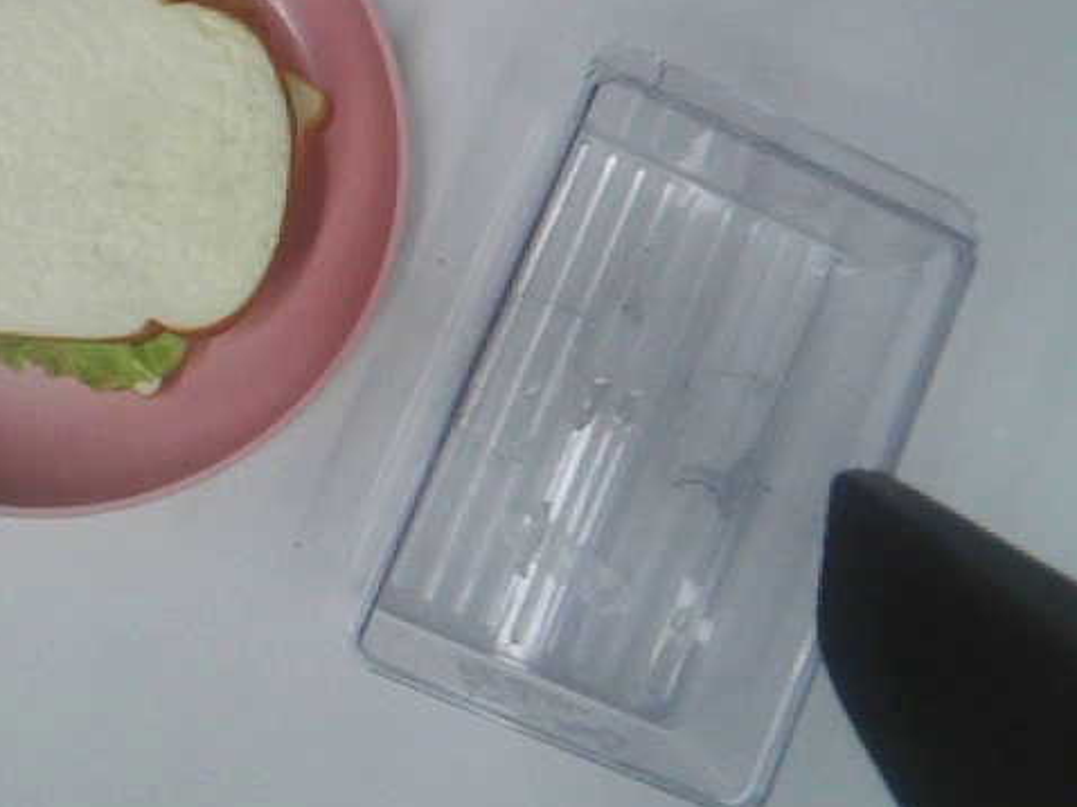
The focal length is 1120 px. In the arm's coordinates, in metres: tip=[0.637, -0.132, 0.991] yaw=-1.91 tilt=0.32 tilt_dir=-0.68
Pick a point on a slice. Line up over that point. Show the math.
Slice: pixel (41, 152)
Where the gripper would land: (276, 321)
Gap right in the picture ≈ -0.067 m
Gap up in the picture ≈ 0.051 m
Picture right, in the arm's axes = (cos(yaw), sin(yaw)) = (cos(-1.91), sin(-1.91)) = (-0.333, -0.943)
Picture up, in the arm's axes = (-sin(yaw), cos(yaw)) = (0.943, -0.333)
Move = gap right × picture right + gap up × picture up = -0.067 × (-0.333, -0.943) + 0.051 × (0.943, -0.333) = (0.070, 0.046) m
Target = tip + move = (0.637, -0.132) + (0.070, 0.046) = (0.707, -0.086) m
Distance to move = √(0.070² + 0.046²) = 0.084 m
Lined up already (within 0.02 m)? 0.084 ≥ 0.02, so no
